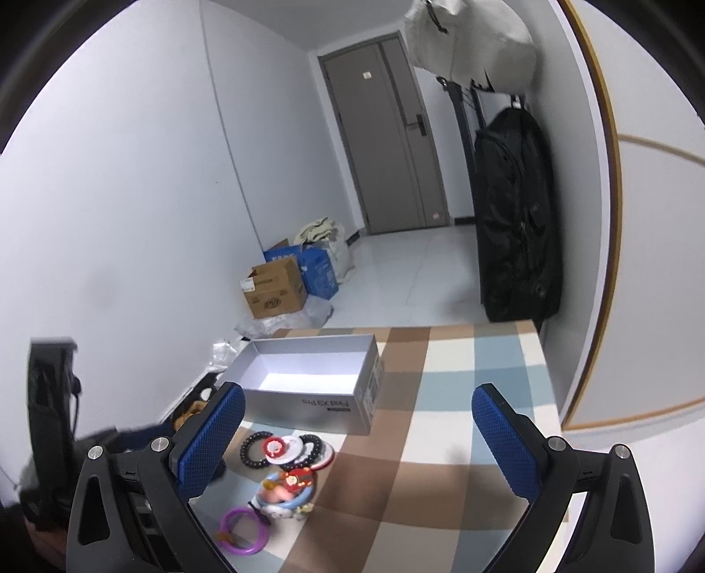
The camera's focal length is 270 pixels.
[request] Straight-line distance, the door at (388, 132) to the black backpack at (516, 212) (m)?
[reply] approximately 2.227 meters
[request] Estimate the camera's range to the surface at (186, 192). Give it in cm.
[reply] approximately 95.5 centimeters
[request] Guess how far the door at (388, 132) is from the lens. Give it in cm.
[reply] approximately 210.0 centimeters
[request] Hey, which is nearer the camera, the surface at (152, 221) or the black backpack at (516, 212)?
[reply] the black backpack at (516, 212)
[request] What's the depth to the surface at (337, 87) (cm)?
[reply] approximately 196.2 centimeters
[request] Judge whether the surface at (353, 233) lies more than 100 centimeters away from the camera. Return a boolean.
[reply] true
